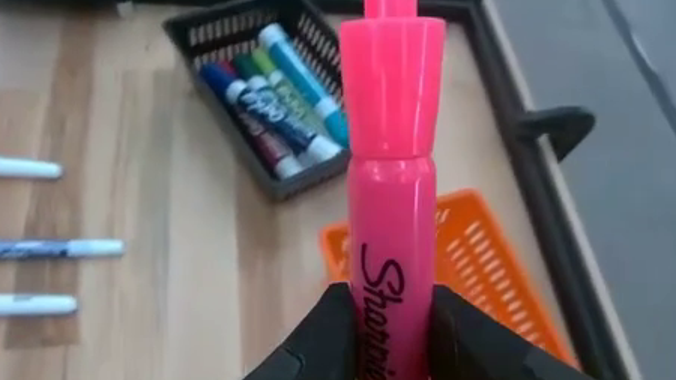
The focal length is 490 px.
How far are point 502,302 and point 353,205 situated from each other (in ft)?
0.796

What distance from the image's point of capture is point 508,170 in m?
0.404

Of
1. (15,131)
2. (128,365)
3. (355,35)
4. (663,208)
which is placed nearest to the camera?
(355,35)

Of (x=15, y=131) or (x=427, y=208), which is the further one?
(x=15, y=131)

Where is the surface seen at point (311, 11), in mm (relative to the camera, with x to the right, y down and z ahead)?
(-20, -136, 380)

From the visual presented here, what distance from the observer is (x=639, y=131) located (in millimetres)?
1763

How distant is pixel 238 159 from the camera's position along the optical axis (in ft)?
1.185

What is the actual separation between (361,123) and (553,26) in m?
2.186

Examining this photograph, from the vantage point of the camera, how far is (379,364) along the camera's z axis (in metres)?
0.091

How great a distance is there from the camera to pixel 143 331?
0.940ft

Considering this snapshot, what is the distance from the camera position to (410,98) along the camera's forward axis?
86 mm

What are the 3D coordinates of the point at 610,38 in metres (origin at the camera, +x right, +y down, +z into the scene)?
(1.128, -0.627, 2.025)

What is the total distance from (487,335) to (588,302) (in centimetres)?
30.5

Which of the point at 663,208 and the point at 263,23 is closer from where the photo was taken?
the point at 263,23

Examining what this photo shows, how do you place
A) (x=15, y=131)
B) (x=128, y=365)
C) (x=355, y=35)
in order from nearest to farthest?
(x=355, y=35) < (x=128, y=365) < (x=15, y=131)

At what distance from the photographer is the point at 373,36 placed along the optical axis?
0.278 ft

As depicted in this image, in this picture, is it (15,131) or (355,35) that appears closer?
(355,35)

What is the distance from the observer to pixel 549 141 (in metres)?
0.414

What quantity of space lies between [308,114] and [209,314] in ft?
0.528

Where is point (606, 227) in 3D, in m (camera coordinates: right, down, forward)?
(0.840, 0.118, 1.505)

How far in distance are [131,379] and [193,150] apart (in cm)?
16.1

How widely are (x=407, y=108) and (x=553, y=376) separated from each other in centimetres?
4.8

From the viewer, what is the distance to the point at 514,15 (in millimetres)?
1973
